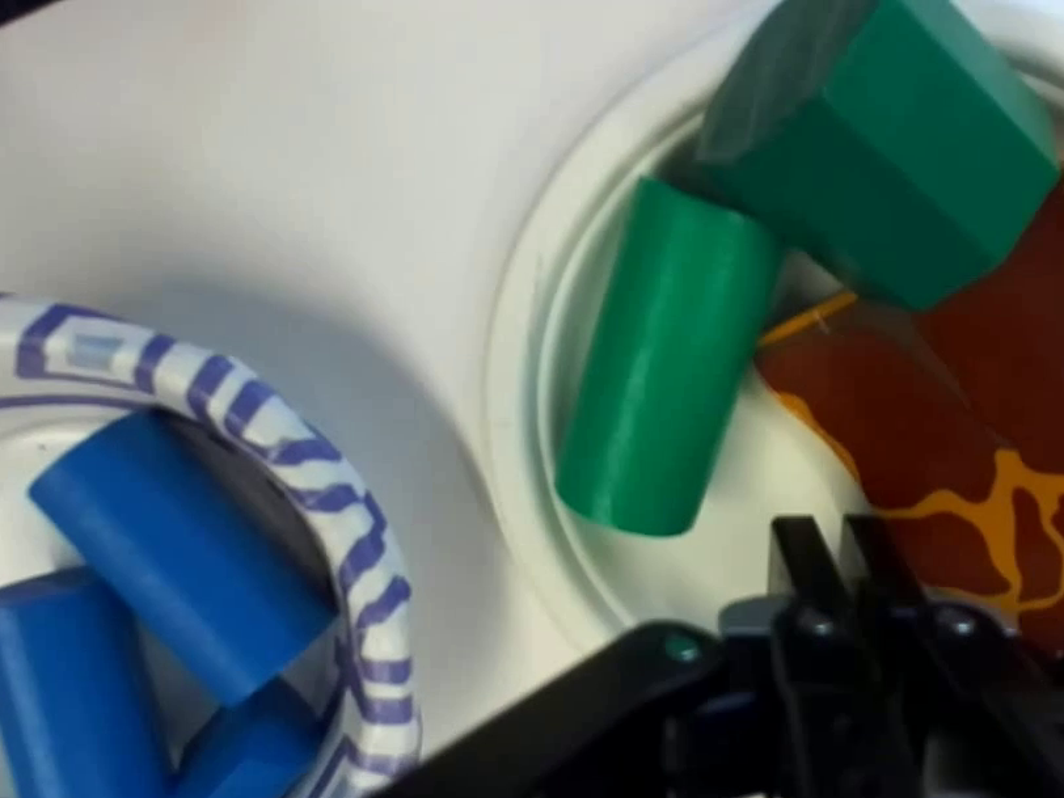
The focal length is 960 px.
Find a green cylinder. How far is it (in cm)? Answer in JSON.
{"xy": [682, 316], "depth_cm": 17.0}
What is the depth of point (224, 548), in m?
0.20
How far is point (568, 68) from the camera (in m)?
0.19
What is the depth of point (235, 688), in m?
0.20
